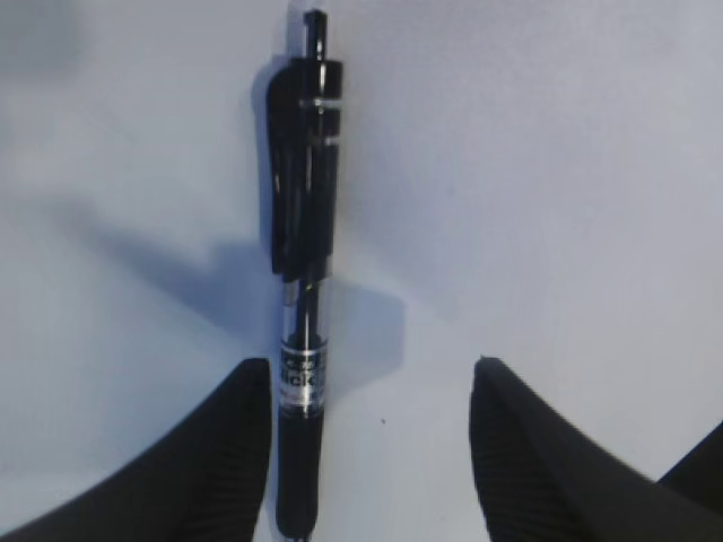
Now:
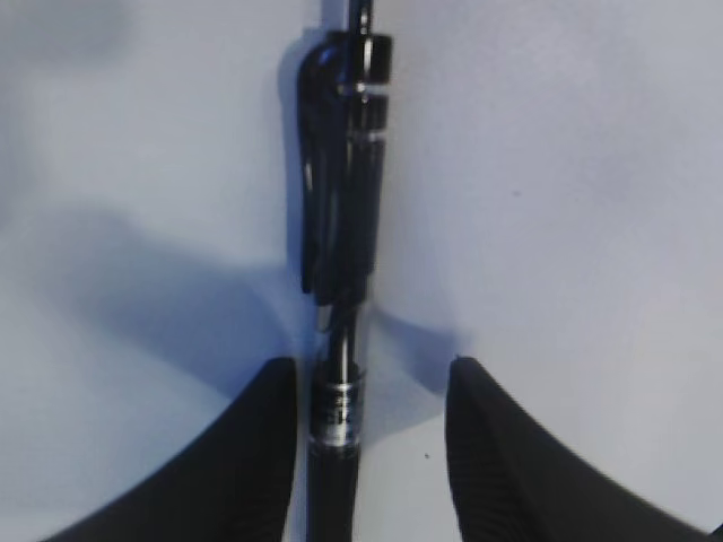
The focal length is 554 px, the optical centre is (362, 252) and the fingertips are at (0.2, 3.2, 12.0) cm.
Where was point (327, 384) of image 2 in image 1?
[292, 350]
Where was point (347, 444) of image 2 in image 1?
[311, 404]
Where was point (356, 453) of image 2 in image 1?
[320, 412]
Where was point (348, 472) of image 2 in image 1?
[312, 430]
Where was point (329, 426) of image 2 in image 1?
[295, 387]
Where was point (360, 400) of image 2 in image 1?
[323, 365]
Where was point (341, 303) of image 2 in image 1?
[305, 281]
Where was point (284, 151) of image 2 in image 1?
[256, 154]
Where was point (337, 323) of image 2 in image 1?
[302, 297]
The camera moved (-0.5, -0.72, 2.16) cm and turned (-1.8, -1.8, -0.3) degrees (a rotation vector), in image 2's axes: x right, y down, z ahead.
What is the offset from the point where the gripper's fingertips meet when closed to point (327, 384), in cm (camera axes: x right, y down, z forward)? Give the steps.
Match in image 1: (292, 350)
Lens distortion: small
With the camera's turn undone = (292, 350) rotated by (1.8, 1.8, 0.3) degrees = (309, 332)
Shift in y = 332 - 384 = -52 px
Pixels from centre = 332 - 252 = 80 px
Depth = (focal length * move down - pixels from centre * move ahead) / shift = (554 * (-0.72) - 80 * 2.16) / (-52) = (-398.88 - 172.8) / (-52) = -571.68 / (-52) = 11.0 cm
Right of the camera = (x - centre x) * depth / focal length = (327 - 362) * 11.0 / 554 = -0.7 cm
Down from the camera = (y - centre y) * depth / focal length = (384 - 252) * 11.0 / 554 = 2.6 cm
Offset = (right, down, depth) - fingertips = (-0.7, 2.6, 11.0) - (0.2, 3.2, 12.0) = (-0.9, -0.6, -1.0) cm
Between the fingers? yes
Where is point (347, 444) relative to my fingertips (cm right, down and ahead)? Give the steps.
Match in image 1: (311, 404)
Lens distortion: small
With the camera's turn undone = (311, 404) rotated by (1.8, 1.8, 0.3) degrees = (328, 385)
Shift in y = 385 - 444 = -59 px
Pixels from centre = 385 - 252 = 133 px
Depth = (focal length * move down - pixels from centre * move ahead) / shift = (554 * (-0.72) - 133 * 2.16) / (-59) = (-398.88 - 287.28) / (-59) = -686.16 / (-59) = 11.6 cm
Right of the camera = (x - centre x) * depth / focal length = (347 - 362) * 11.6 / 554 = -0.3 cm
Down from the camera = (y - centre y) * depth / focal length = (444 - 252) * 11.6 / 554 = 4.0 cm
Offset = (right, down, depth) - fingertips = (-0.3, 4.0, 11.6) - (0.2, 3.2, 12.0) = (-0.5, 0.8, -0.4) cm
Between the fingers? yes
